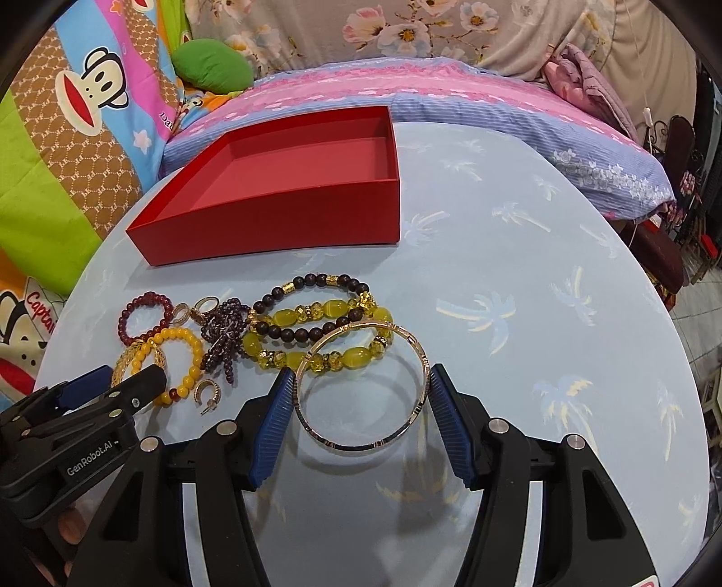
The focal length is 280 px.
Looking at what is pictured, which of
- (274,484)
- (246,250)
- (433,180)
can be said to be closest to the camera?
(274,484)

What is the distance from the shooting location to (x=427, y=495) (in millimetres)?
102

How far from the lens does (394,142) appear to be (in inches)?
7.94

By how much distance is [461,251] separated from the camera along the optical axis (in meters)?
0.189

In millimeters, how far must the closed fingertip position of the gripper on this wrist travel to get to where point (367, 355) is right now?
18

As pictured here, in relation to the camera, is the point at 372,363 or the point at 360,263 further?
the point at 360,263

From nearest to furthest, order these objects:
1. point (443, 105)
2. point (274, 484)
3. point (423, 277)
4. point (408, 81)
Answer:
point (274, 484), point (423, 277), point (443, 105), point (408, 81)

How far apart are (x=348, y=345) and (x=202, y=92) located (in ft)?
3.302

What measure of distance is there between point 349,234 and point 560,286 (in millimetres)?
155

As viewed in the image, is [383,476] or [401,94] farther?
[401,94]

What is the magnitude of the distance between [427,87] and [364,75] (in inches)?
12.83

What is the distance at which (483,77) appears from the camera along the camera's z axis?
70.1 cm

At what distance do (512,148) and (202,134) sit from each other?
55.9cm

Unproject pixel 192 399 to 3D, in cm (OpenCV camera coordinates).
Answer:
(-10.3, 5.8, 14.0)

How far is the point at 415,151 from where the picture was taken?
0.300 meters

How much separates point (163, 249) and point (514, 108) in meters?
0.607

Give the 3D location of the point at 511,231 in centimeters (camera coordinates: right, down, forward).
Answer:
(12.0, -5.9, 19.9)

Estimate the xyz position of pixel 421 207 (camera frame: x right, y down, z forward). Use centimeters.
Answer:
(5.0, -8.3, 22.6)

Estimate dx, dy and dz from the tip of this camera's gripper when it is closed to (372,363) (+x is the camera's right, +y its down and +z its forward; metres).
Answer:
(0.004, -0.005, 0.017)

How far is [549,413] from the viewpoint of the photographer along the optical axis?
0.115 meters

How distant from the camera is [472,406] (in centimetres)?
8.0

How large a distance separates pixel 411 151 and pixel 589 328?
276mm

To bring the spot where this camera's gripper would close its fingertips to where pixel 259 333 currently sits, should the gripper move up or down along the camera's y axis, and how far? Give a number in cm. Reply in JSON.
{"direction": "up", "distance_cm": 1.9}

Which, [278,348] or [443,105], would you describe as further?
[443,105]

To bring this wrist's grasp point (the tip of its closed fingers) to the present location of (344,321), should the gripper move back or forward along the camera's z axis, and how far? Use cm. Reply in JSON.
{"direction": "forward", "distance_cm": 2.7}

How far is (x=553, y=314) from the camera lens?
0.492 feet

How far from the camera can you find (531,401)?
0.396 ft
